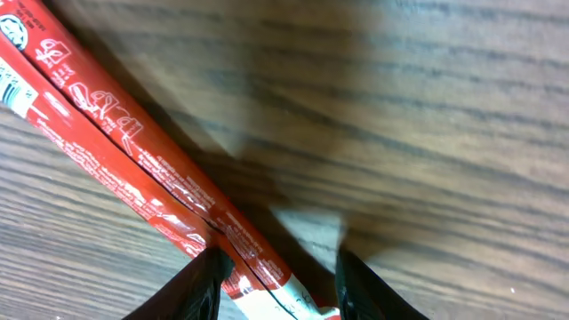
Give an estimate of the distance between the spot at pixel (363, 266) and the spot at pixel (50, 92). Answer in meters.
0.096 meters

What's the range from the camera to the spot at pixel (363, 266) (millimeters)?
78 millimeters

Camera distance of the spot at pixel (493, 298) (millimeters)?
97 millimeters

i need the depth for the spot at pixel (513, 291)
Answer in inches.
3.7 inches

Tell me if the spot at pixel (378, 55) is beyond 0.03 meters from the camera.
yes

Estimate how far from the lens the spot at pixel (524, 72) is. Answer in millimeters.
70 millimeters

